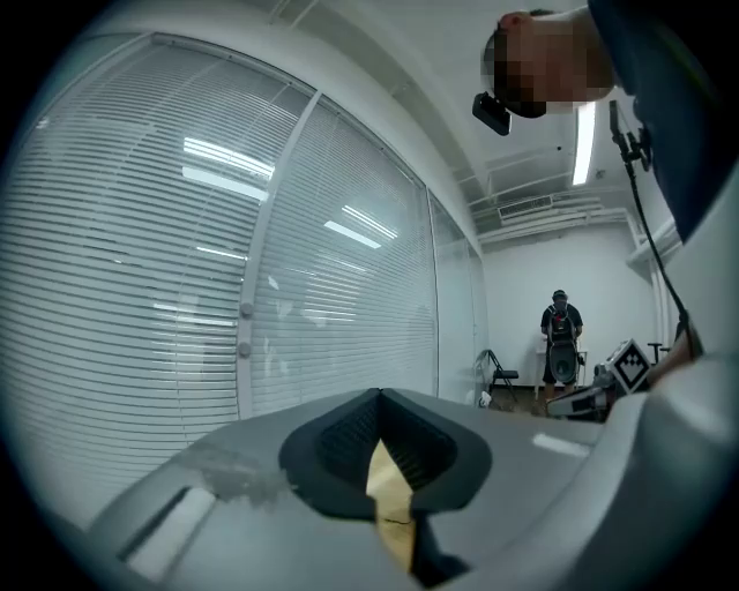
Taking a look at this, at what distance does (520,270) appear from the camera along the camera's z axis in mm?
2491

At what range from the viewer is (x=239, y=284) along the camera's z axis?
0.385 m

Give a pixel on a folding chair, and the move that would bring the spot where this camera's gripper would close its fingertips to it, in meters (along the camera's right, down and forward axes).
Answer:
(499, 375), offset (1.832, 1.057, 2.047)

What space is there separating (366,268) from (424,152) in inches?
66.16

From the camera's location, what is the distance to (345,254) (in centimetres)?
67.0

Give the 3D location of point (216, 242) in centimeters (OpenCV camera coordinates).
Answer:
(-40.5, -14.9, 34.7)

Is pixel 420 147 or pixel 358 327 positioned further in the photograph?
pixel 420 147

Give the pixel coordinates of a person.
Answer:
(576, 315)

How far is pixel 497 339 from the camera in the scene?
8.472 ft

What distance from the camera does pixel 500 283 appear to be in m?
2.685

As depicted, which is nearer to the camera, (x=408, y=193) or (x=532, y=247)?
(x=408, y=193)

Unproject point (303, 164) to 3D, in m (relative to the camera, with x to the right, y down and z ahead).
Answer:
(-0.276, -0.527, 0.548)

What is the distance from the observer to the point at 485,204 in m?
2.592

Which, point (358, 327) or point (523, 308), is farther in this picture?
point (523, 308)

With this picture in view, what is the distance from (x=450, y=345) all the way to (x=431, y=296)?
1.562 feet

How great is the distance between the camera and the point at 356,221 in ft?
2.388

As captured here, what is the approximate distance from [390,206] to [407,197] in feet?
0.830

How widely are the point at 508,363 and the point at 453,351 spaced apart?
1.992 meters

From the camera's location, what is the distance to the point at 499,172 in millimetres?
1955
